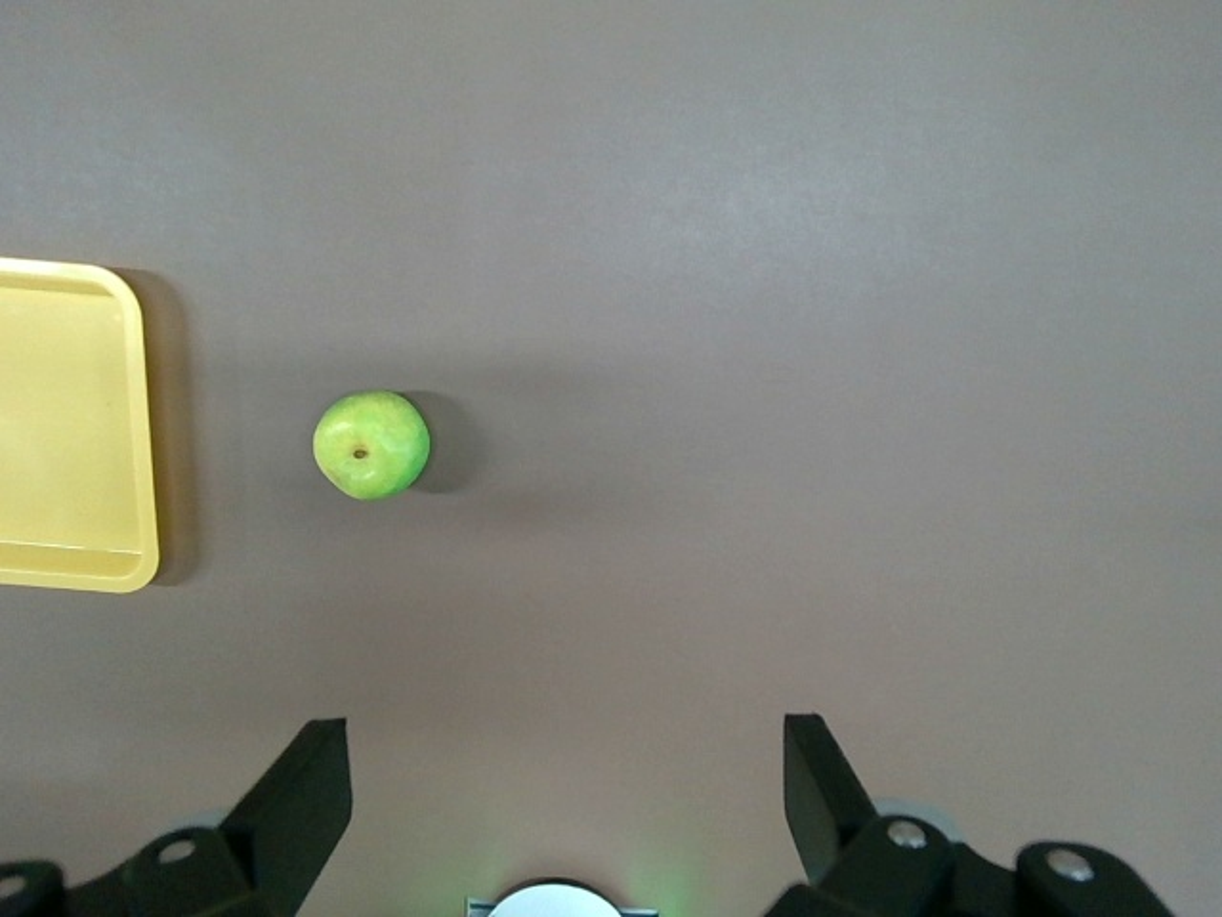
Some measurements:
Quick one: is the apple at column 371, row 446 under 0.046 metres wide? No.
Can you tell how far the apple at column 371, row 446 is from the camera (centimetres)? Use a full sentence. The range from the camera to the apple at column 371, row 446 is 52.8 centimetres.
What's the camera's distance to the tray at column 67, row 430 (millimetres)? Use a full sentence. Along the camera's viewing axis, the tray at column 67, row 430 is 598 millimetres out.
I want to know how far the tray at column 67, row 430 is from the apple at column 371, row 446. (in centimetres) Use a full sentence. The real-world distance between the tray at column 67, row 430 and the apple at column 371, row 446 is approximately 28.2 centimetres.
